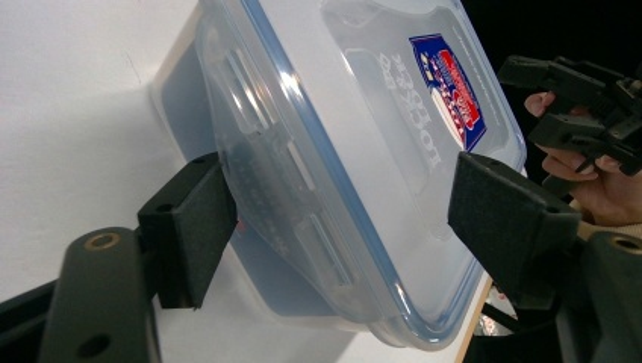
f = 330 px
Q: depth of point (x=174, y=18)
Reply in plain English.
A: It's roughly 0.140 m from the lens.
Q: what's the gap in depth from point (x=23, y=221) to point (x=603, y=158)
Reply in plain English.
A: Point (x=603, y=158) sits 0.155 m further back.
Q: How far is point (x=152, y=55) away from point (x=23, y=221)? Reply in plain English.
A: The distance is about 0.074 m.
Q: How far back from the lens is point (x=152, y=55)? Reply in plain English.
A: Maybe 0.129 m.
